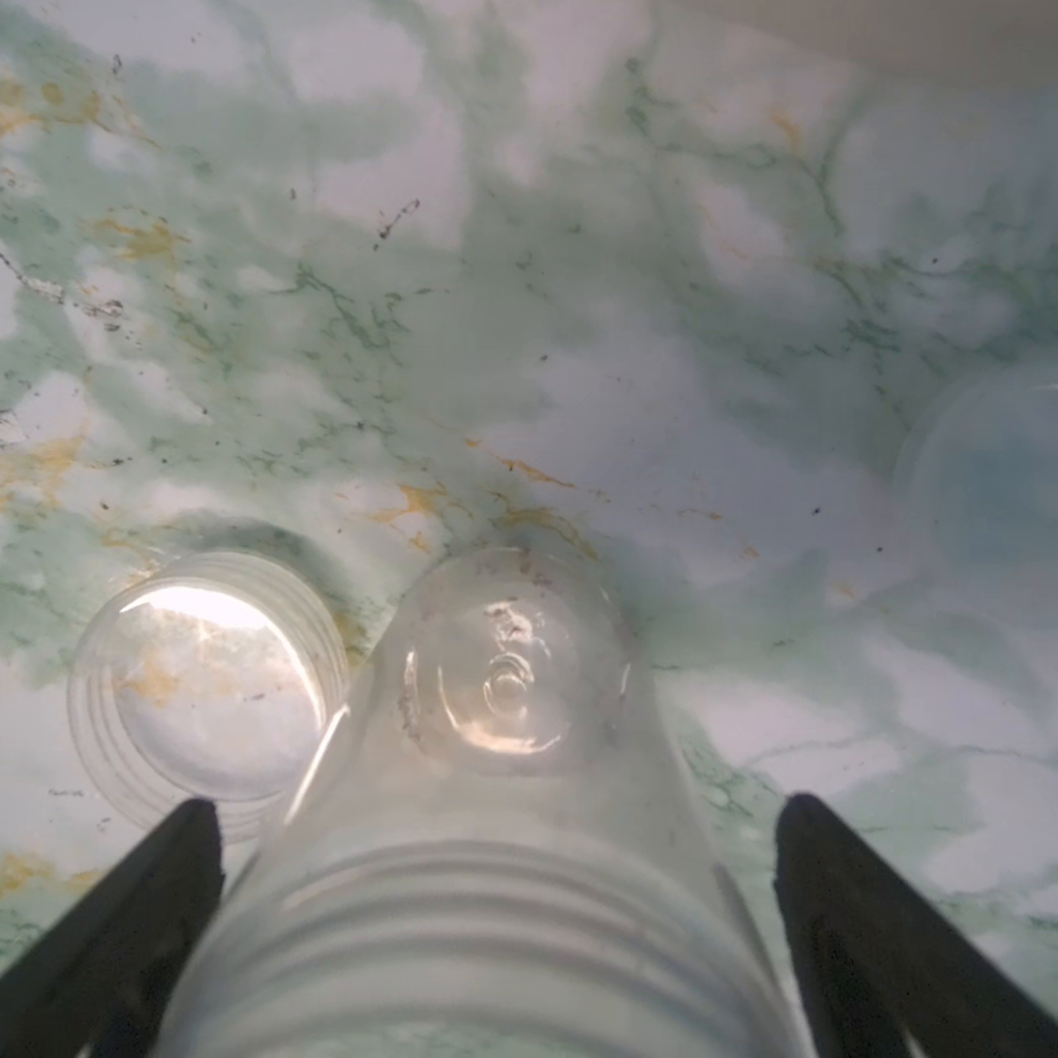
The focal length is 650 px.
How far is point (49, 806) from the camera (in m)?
0.18
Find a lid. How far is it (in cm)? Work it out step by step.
Position in the image: (208, 673)
Opposite edges: (111, 803), (296, 575)
Span in the image = √((296 − 111)² + (803 − 575)²) = 294 px
True span ≈ 8.0 cm
Distance = focal length × true span / span in the image = 650 × 8.0 / 294 = 17.7 cm
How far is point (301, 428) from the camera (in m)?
0.16
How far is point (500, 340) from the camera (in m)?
0.16
